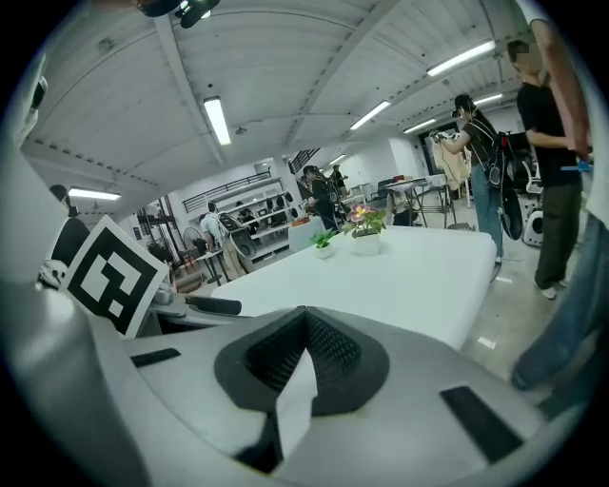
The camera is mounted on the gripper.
Question: the spot at column 363, row 292 vs the spot at column 293, row 107, which is further away
Answer: the spot at column 293, row 107

Question: What is the distance between the camera and the spot at column 262, row 127 in meters? Roughly is fine.
Answer: 2.7 m

Question: distance from camera to the spot at column 273, row 269 in meters? Roughly is fine.
Answer: 0.6 m

